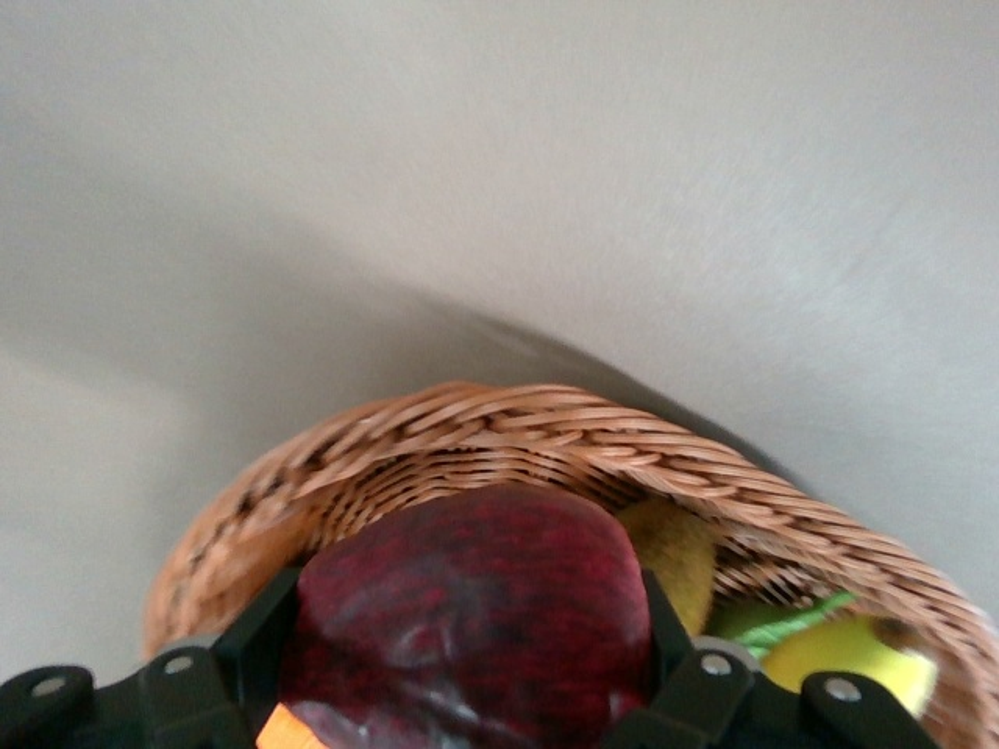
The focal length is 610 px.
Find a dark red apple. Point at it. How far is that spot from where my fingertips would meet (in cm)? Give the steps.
Where the fingertips would meet: pixel (466, 609), depth ≈ 16.4 cm
Dark red apple: pixel (467, 623), depth ≈ 11.5 cm
Forward = object depth - fingertip depth = 11.5 - 16.4 = -4.9 cm
Right of the fingertips ≈ 0.3 cm
Down from the fingertips ≈ -1.6 cm
Total distance = √(forward² + right² + down²) = √((-4.9)² + 0.3² + (-1.6)²) = 5.2 cm
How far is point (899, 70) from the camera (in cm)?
20.5
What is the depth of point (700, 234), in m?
0.224
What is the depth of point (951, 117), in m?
0.211
